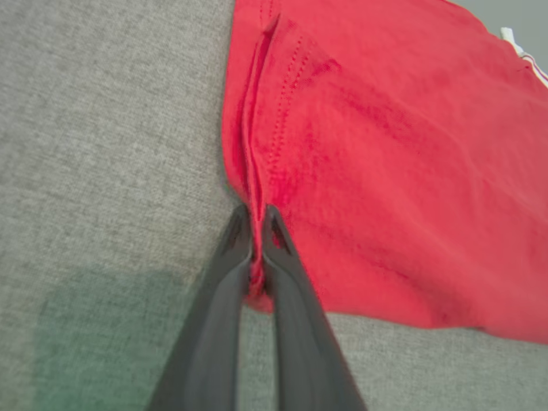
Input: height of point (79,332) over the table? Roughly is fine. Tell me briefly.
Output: Its height is 0 mm.
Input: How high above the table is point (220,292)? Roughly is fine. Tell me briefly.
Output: It's 26 mm up.
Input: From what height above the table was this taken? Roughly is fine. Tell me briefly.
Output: It's 95 mm up.
